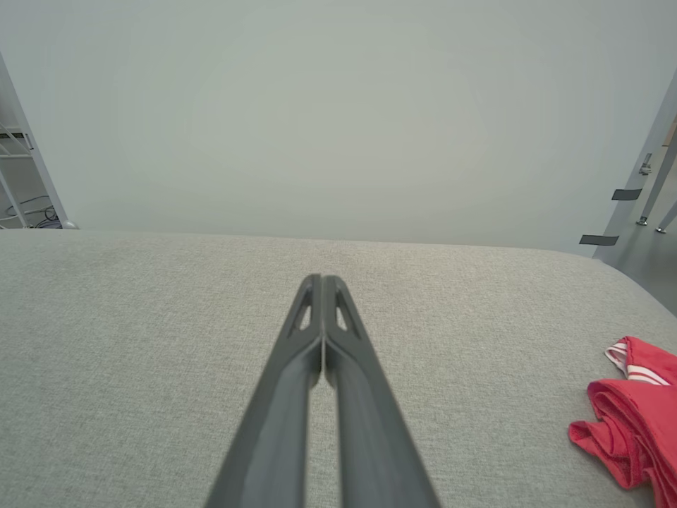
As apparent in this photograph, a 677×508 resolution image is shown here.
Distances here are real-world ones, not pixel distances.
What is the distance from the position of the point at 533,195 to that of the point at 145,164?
78.0 cm

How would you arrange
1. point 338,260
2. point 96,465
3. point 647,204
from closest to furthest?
point 96,465
point 338,260
point 647,204

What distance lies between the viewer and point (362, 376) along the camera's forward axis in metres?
0.073

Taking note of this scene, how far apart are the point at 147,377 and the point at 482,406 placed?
0.272 m

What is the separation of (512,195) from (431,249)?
0.901 feet

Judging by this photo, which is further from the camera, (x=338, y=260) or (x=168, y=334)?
(x=338, y=260)

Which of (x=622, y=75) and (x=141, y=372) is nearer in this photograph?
(x=141, y=372)

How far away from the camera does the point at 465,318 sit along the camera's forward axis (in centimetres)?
36.0

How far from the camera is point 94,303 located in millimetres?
353

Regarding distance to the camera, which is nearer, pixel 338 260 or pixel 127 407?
pixel 127 407

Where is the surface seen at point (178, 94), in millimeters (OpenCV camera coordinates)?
(-299, -299, 621)

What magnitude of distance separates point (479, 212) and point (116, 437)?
0.665m

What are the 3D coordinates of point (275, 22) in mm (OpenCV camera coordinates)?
(-102, -376, 548)

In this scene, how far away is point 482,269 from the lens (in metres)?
0.451

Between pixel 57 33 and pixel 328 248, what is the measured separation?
25.73 inches

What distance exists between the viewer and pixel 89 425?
0.791 ft

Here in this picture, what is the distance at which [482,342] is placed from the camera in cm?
33.3

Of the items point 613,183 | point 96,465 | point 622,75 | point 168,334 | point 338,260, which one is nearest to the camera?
point 96,465

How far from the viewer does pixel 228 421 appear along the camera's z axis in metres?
0.251

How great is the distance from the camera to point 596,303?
40.3cm

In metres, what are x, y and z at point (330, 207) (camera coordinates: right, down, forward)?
(-0.017, -0.095, 0.718)

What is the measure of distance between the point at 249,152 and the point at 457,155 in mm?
390

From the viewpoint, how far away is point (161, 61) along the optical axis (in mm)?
593
